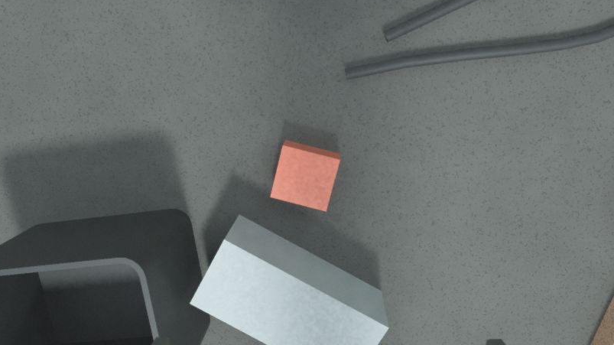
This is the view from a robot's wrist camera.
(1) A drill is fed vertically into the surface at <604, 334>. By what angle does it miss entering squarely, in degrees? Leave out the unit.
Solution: 90
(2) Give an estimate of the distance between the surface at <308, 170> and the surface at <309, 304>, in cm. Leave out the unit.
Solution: 7.0
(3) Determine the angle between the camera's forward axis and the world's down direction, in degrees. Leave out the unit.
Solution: 14
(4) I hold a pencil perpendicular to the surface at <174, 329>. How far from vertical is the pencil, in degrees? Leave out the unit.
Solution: 90
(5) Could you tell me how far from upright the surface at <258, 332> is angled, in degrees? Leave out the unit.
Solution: 90
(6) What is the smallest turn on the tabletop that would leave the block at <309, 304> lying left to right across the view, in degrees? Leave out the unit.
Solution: 29
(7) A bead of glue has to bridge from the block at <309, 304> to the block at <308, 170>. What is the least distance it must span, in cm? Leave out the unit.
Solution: 2.4
